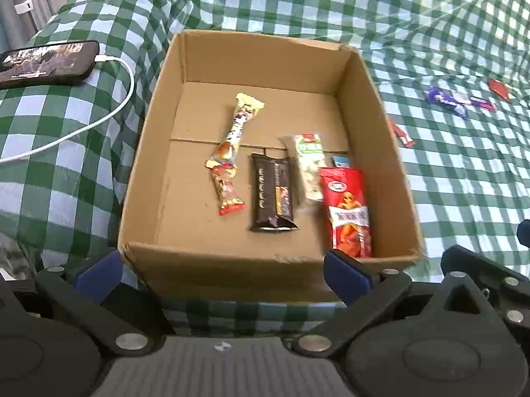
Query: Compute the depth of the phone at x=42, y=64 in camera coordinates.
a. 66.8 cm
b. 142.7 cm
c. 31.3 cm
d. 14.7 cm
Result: c. 31.3 cm
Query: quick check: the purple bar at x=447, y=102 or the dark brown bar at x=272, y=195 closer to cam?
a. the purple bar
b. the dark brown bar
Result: b. the dark brown bar
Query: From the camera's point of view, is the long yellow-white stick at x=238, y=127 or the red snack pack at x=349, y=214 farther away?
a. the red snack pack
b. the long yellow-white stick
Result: b. the long yellow-white stick
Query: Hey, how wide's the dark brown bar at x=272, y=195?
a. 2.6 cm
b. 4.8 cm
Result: b. 4.8 cm
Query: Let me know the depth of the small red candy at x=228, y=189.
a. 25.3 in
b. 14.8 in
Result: b. 14.8 in
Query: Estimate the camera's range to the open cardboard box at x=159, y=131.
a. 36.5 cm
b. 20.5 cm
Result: a. 36.5 cm
